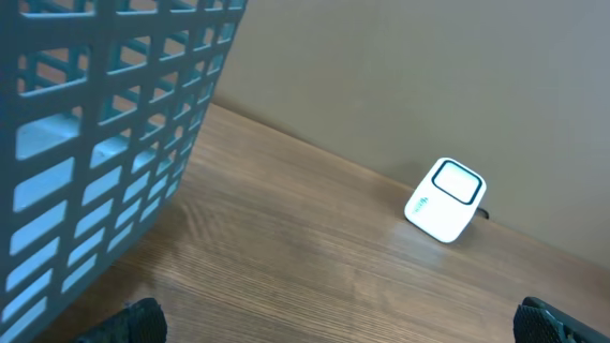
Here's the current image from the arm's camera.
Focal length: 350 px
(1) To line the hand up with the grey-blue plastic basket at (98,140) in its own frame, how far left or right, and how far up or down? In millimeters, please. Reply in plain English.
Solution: To line the gripper up with the grey-blue plastic basket at (98,140) in its own frame, it should move 104 millimeters to the left and 28 millimeters up.
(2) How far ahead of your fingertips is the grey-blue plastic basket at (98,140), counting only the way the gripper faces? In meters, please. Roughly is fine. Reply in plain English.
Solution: The forward distance from the fingertips along the approach axis to the grey-blue plastic basket at (98,140) is 0.07 meters.
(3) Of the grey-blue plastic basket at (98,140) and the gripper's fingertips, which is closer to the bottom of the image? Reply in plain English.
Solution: The gripper's fingertips are nearer the bottom of the image than the grey-blue plastic basket at (98,140).
